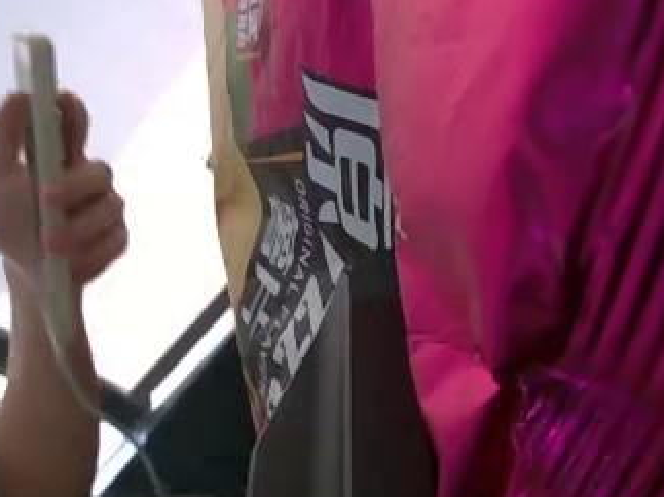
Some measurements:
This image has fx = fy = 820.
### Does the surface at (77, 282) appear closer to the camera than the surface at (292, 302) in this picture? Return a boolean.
false

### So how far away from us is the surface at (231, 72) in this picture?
16 centimetres

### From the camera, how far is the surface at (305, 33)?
12 centimetres

